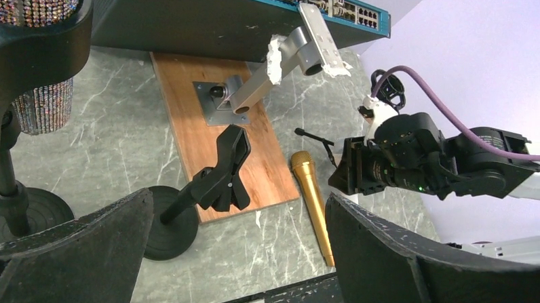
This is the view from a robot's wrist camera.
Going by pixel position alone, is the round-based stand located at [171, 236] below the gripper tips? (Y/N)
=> Y
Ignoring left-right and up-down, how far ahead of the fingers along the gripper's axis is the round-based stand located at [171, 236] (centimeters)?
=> 9.8
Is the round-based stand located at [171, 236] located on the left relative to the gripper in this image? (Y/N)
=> Y
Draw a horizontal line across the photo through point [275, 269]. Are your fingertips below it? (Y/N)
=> N
